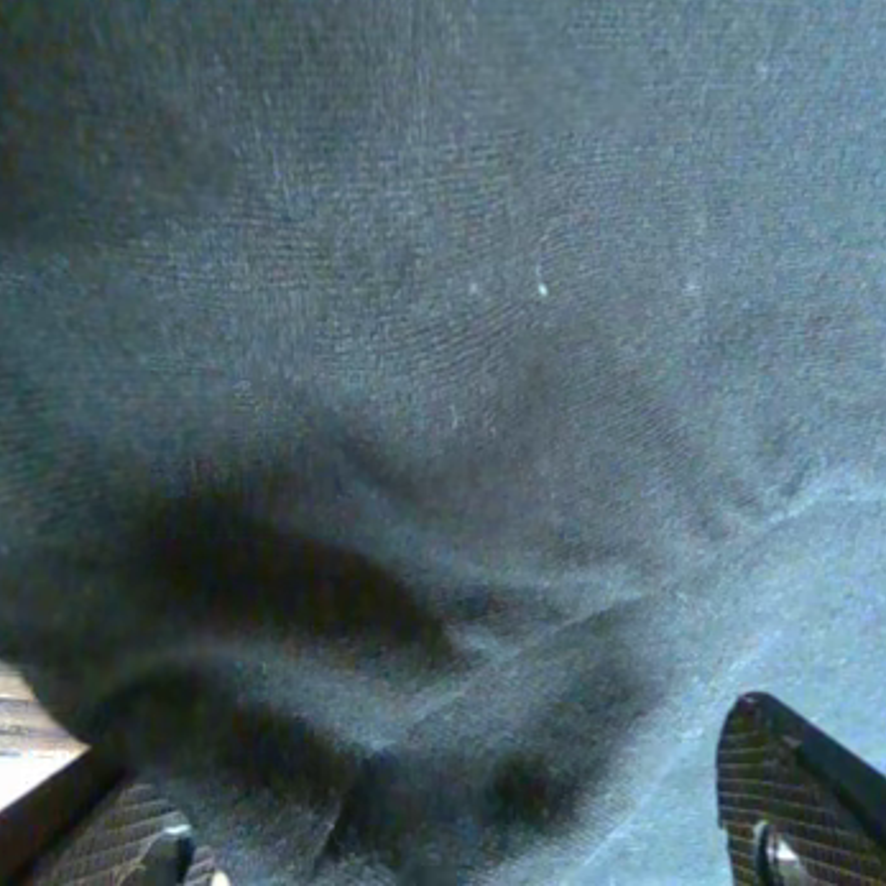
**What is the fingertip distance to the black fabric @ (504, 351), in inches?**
1.7in

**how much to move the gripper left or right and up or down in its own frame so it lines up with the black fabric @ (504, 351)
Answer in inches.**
right by 0.1in, then up by 1.5in

